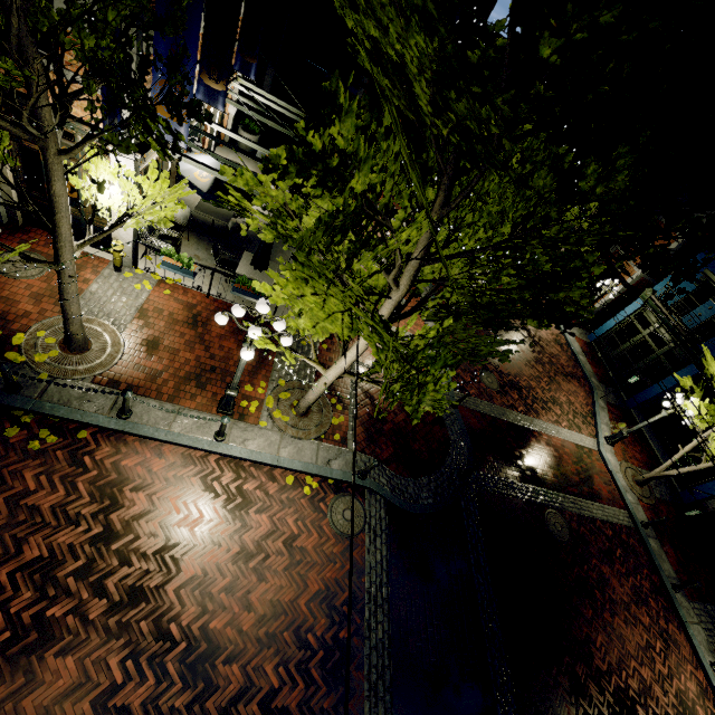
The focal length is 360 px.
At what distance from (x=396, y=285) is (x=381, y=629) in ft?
23.3

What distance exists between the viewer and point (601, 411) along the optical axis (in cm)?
1745

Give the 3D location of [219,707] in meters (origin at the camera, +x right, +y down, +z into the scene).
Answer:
(-2.23, 5.66, 5.78)

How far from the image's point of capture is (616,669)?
939 centimetres

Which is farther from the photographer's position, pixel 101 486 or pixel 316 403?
pixel 316 403

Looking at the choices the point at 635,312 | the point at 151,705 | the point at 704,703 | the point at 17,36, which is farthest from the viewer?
the point at 635,312

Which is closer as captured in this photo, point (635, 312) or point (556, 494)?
point (556, 494)

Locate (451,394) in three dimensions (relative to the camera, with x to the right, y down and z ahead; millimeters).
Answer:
(3451, 1368, 13070)

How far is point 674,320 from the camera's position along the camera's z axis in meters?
17.4

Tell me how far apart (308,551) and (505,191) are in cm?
803

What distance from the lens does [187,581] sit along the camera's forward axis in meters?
6.57

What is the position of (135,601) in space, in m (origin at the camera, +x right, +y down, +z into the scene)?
(-3.79, 4.17, 6.11)

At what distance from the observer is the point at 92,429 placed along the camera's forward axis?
7.39m

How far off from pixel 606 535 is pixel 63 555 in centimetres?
1526

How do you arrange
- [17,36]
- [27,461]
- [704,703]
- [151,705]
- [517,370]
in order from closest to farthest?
[17,36] → [151,705] → [27,461] → [704,703] → [517,370]

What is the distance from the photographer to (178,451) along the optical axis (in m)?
7.86

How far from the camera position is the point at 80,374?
25.6 ft

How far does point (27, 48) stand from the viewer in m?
4.25

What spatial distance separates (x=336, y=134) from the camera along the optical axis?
2.47 m

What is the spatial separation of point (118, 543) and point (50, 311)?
18.5 ft

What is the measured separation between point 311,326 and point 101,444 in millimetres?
6473

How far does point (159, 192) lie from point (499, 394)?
13326 millimetres

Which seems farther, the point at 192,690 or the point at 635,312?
the point at 635,312
